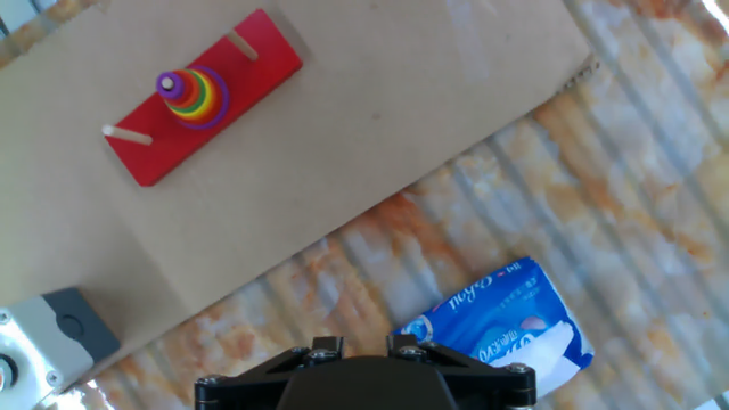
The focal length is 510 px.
What is the depth value of the spot at pixel (146, 243)? Round it. 46 cm
Checking: how far is the spot at pixel (31, 347) from my camera right now? Round it. 39 cm
From where this photo was taken, how far away is the spot at pixel (648, 328)? Round it. 44 cm
what's the real distance the spot at pixel (648, 328) to the spot at pixel (146, 243)
Round it. 45 cm
